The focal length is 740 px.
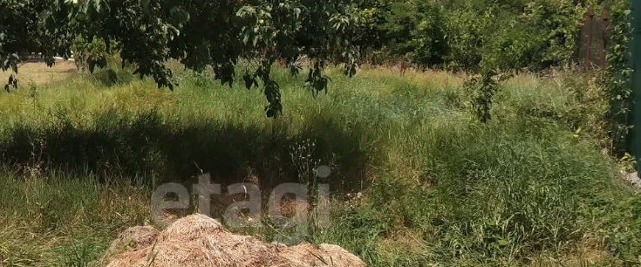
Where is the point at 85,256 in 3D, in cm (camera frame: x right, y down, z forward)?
(-152, 80, 464)

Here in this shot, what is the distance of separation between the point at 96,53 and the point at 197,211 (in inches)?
176

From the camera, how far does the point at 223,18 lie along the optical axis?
19.3ft

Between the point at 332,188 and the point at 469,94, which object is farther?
the point at 469,94

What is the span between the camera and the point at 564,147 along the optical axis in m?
7.08

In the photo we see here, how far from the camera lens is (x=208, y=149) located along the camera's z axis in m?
7.46

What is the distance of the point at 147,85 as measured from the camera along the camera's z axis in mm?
11313

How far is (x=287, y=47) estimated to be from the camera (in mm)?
6114

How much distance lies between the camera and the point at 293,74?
20.4 feet

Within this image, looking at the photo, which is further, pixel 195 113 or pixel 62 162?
pixel 195 113

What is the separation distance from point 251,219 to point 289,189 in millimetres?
880

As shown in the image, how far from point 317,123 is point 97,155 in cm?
260

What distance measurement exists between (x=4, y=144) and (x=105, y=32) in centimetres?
208

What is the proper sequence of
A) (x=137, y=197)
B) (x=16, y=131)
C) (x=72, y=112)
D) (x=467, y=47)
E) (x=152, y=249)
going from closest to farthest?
(x=152, y=249) → (x=137, y=197) → (x=16, y=131) → (x=72, y=112) → (x=467, y=47)

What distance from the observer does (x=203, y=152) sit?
738 centimetres

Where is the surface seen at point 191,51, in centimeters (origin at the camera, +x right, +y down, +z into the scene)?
(-108, -68, 609)

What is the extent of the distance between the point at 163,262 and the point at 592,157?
164 inches

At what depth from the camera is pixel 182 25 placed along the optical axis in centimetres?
538

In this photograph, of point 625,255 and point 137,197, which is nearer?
point 625,255

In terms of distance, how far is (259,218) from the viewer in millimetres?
6314

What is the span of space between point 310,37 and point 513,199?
205 centimetres

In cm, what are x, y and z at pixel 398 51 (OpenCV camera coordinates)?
(187, -199, 1805)

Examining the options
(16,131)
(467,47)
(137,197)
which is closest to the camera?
(137,197)
